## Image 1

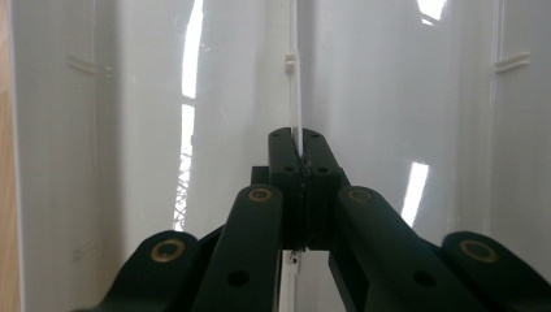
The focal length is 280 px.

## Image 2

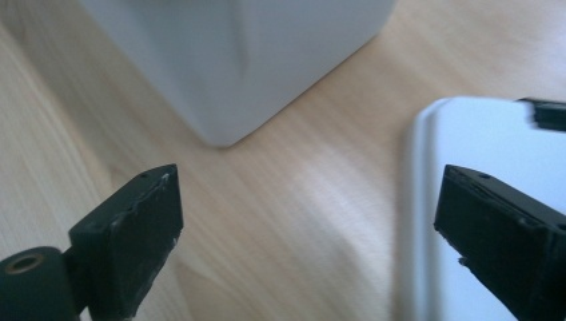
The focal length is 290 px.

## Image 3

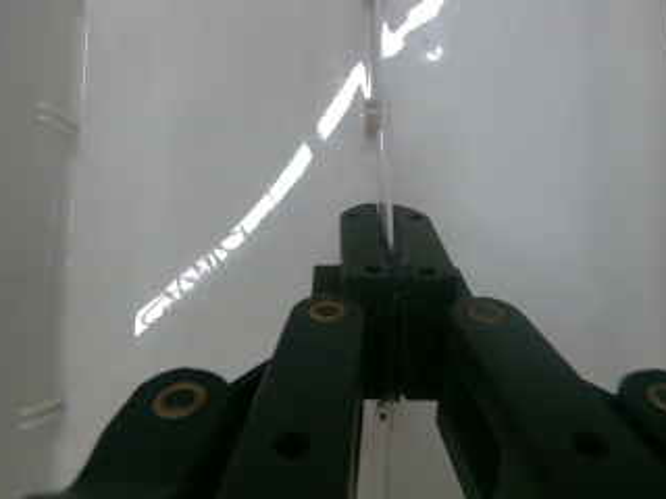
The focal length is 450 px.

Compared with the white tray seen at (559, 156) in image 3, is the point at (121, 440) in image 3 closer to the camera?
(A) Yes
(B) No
A
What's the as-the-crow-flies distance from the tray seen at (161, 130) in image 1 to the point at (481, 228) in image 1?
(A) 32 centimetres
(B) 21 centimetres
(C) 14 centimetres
B
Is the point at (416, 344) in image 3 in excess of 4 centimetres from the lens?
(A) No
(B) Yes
B
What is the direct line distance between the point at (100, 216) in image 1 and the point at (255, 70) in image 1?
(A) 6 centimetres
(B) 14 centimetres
B
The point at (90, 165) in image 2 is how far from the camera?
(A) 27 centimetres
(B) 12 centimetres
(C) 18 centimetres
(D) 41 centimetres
C
